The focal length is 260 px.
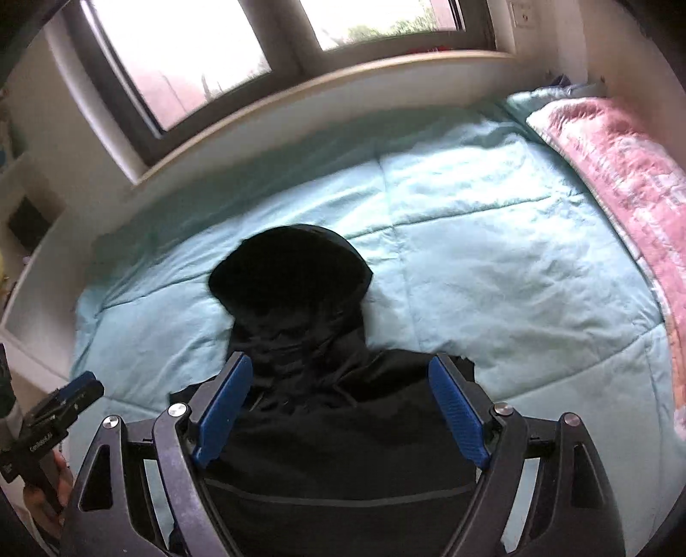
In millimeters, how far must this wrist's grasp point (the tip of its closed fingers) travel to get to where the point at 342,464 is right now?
273

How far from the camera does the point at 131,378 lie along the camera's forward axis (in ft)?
1.659

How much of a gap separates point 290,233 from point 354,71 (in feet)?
1.514

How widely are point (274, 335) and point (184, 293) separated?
1.141 feet

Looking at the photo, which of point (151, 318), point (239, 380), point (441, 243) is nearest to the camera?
point (239, 380)

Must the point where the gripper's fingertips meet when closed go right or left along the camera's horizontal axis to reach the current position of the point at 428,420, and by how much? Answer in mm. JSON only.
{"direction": "right", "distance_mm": 113}

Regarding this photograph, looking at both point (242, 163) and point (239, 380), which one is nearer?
point (239, 380)

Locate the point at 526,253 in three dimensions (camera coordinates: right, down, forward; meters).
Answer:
(0.325, -0.058, 0.377)

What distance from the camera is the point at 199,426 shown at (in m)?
0.069

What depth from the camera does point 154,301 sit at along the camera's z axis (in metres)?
0.629

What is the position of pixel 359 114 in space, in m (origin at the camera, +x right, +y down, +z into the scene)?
(0.048, -0.443, 0.576)

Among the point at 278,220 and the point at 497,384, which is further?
the point at 278,220

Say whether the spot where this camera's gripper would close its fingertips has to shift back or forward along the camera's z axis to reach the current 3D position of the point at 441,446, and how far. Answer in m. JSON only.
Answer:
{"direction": "forward", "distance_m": 0.150}

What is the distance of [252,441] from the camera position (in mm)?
338

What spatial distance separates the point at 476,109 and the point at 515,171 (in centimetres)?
23.8

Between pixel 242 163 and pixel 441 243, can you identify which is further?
pixel 242 163

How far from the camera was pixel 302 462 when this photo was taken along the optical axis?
1.026ft

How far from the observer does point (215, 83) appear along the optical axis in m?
0.560

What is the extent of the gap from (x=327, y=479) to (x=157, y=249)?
0.815m

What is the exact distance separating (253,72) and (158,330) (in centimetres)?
77.4

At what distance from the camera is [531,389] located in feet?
0.918

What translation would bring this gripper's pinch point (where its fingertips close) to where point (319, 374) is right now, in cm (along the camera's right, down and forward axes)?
(-3.3, 9.4, 24.7)

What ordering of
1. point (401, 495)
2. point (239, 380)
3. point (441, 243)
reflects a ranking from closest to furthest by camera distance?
point (239, 380)
point (401, 495)
point (441, 243)

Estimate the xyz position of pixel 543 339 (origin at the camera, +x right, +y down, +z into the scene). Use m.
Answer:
(0.304, 0.080, 0.304)

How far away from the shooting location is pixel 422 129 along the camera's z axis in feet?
1.822

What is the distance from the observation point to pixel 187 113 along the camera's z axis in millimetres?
619

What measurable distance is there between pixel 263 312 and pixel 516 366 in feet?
1.329
